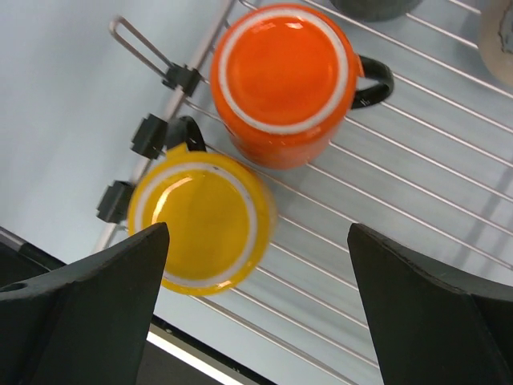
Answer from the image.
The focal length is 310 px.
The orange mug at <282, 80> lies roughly 84 millimeters from the fingertips.
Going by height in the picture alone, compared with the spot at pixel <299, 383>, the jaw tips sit higher.
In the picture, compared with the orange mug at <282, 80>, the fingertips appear lower.
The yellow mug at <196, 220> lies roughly 42 millimeters from the fingertips.
